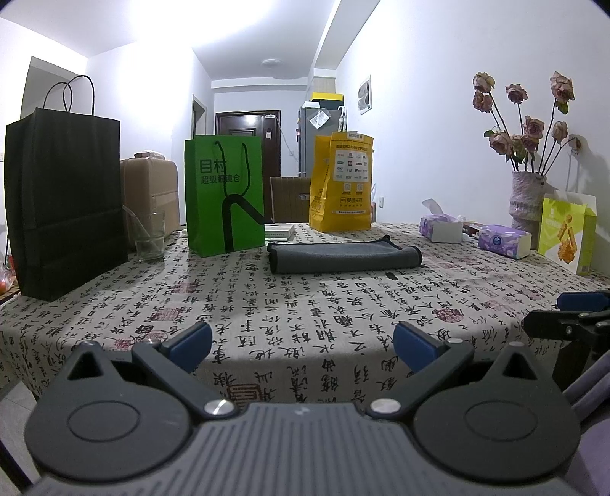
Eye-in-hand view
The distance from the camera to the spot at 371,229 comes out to 0.92 m.
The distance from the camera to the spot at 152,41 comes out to 2.31 m.
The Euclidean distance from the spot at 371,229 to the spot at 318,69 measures 3.75 m.
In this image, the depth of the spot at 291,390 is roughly 0.27 m.
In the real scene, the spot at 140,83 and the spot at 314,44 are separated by 2.24 m, point to point.
